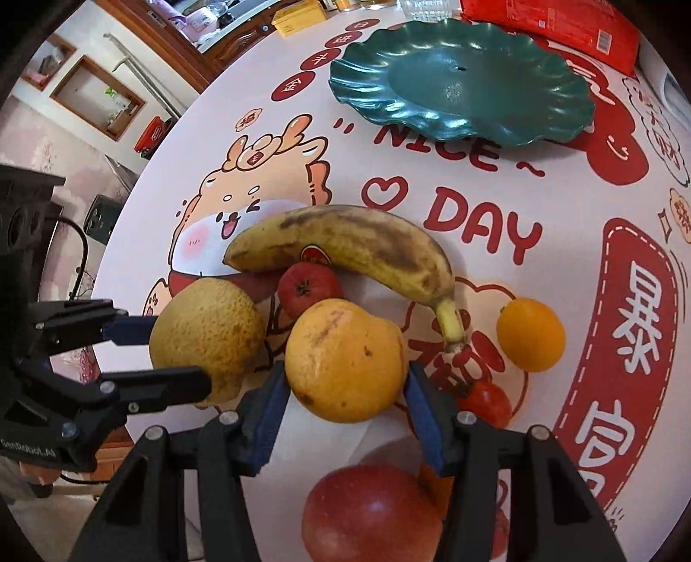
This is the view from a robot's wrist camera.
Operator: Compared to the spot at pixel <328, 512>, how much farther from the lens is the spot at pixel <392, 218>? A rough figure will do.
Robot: About 46 millimeters.
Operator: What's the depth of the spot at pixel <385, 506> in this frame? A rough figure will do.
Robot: About 73 millimeters.
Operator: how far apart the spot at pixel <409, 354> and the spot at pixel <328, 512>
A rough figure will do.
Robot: About 86 millimeters.
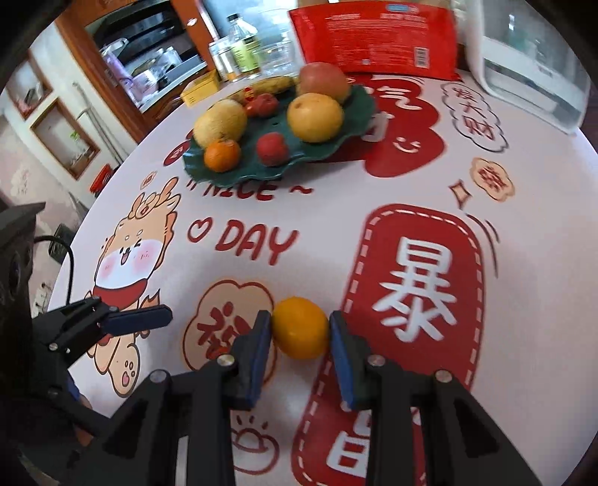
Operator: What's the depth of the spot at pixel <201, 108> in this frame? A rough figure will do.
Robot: About 415 millimeters.
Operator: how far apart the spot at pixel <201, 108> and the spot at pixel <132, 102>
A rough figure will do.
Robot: About 914 millimeters.
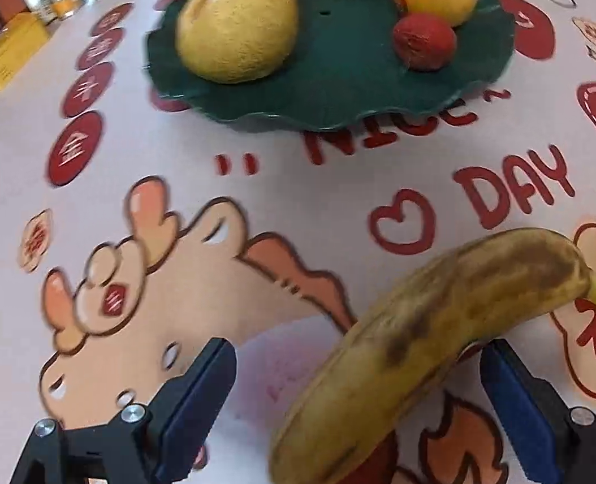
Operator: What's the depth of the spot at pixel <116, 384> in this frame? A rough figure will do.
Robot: About 133 millimeters.
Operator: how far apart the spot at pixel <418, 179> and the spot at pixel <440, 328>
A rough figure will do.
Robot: About 79 millimeters.
